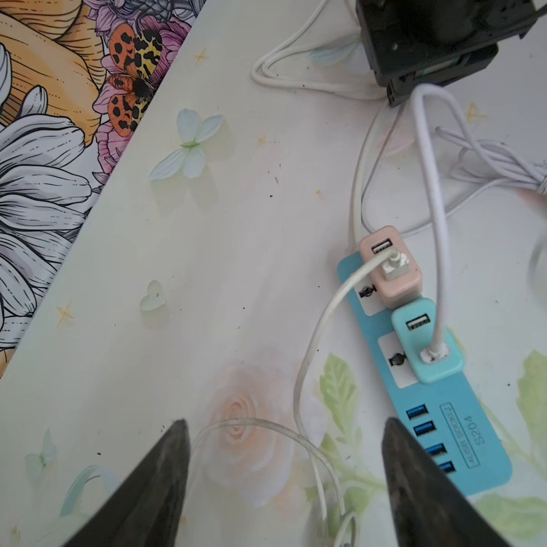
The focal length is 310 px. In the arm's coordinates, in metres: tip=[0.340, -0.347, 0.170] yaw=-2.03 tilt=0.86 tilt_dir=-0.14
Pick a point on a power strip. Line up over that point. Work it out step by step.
Power strip: at (472, 441)
Going straight down, the gripper lands at: (359, 402)
Error right in the picture ≈ 0.070 m
Error up in the picture ≈ -0.017 m
Picture right, in the arm's axes = (cos(yaw), sin(yaw)) = (cos(-2.03), sin(-2.03)) = (-0.443, -0.896)
Picture up, in the arm's axes = (-sin(yaw), cos(yaw)) = (0.896, -0.443)
Move = error right × picture right + error up × picture up = 0.070 × (-0.443, -0.896) + (-0.017) × (0.896, -0.443) = (-0.046, -0.055) m
Goal = tip + move = (0.340, -0.347) + (-0.046, -0.055) = (0.294, -0.402) m
Distance to move = √((-0.046)² + (-0.055)²) = 0.072 m
Already lined up (within 0.02 m)? 0.072 ≥ 0.02, so no
